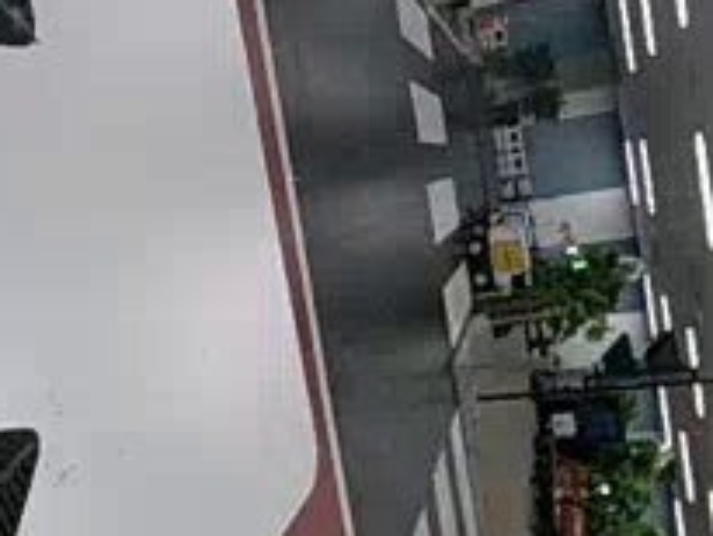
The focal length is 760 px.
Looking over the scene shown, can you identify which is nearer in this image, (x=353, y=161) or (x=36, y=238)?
(x=36, y=238)

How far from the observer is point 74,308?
360 mm

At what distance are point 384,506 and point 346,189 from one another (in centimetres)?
166.0

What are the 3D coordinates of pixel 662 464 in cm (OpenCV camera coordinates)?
(391.6, 251.1, 986.8)

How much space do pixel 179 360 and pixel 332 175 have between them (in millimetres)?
3441

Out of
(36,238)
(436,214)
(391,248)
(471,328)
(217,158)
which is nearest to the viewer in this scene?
(36,238)

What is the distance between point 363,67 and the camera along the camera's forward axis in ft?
16.153

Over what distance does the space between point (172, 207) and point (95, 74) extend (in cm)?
9.7

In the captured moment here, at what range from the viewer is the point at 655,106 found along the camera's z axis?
338.71 inches

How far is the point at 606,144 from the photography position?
9.332 m

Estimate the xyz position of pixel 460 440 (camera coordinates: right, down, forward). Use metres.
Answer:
(0.865, 1.432, 6.404)

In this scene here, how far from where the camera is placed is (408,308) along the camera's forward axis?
5.263 metres

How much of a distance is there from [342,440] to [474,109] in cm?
709.8

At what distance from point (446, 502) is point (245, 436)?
17.063 feet

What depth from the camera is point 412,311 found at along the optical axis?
5.324 metres

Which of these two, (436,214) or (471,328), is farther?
(471,328)

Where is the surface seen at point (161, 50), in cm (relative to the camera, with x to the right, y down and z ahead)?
(-12.5, -13.9, 47.4)

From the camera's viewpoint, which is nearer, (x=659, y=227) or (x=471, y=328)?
(x=471, y=328)

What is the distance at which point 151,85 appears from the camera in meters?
0.456

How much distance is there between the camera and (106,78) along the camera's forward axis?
0.409m

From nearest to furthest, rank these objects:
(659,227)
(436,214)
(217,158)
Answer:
(217,158), (436,214), (659,227)

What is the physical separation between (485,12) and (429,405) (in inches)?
234.73

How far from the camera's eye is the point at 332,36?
4.217 metres
